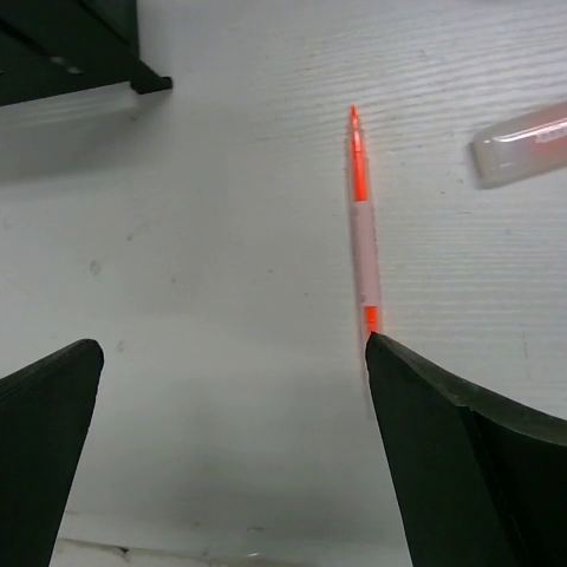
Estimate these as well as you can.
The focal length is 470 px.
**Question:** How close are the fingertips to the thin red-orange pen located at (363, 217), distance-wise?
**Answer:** 10.1 centimeters from the fingertips.

